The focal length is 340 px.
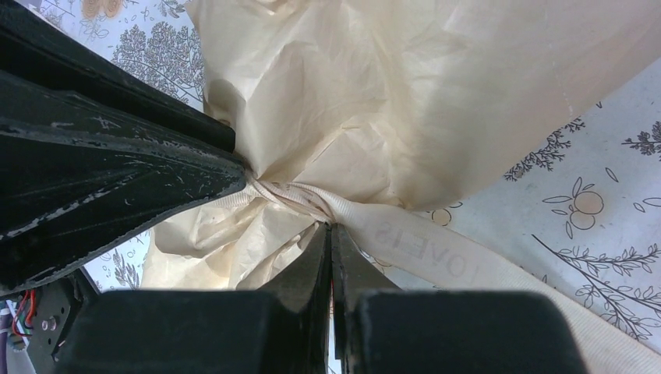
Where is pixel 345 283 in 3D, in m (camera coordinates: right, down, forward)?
(0.003, 0.023, 0.082)

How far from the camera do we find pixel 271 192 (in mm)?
141

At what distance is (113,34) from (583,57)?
15.15 inches

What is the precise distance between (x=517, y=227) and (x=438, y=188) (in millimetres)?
46

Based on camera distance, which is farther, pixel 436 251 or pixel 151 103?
pixel 436 251

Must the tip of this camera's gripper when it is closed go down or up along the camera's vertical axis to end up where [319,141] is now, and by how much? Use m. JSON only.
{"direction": "up", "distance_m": 0.039}

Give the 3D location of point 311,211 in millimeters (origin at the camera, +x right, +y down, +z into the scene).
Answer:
(-9, 9, 144)

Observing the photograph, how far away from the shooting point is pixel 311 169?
0.472 feet

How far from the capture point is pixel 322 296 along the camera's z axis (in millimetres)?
73

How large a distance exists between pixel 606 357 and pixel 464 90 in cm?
12.0

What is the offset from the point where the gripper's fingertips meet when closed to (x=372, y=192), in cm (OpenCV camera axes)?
(1.8, -1.7, 0.1)

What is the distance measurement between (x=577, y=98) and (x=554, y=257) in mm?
71

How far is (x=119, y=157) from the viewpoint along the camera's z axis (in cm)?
9.8

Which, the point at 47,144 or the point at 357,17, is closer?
the point at 47,144

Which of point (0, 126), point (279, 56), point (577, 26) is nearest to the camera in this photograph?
point (0, 126)

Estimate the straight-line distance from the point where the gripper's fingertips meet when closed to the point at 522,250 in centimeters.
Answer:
8.6

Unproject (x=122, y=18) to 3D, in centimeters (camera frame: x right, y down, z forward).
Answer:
(-20.2, -16.6, 31.9)

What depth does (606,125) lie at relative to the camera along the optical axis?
0.139m

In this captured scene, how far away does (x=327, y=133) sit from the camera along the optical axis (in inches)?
5.60

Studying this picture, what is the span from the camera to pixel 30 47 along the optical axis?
0.286ft

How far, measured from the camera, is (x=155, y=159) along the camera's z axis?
0.340 ft

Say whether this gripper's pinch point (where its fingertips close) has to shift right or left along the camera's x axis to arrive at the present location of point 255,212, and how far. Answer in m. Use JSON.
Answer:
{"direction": "left", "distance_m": 0.033}

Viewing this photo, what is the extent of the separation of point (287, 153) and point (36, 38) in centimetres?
8.1

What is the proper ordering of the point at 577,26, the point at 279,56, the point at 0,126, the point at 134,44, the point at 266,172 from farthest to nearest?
the point at 134,44 > the point at 266,172 > the point at 279,56 > the point at 577,26 > the point at 0,126

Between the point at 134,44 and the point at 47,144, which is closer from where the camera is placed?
the point at 47,144

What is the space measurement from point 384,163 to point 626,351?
11.9cm

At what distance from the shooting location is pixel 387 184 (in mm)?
151
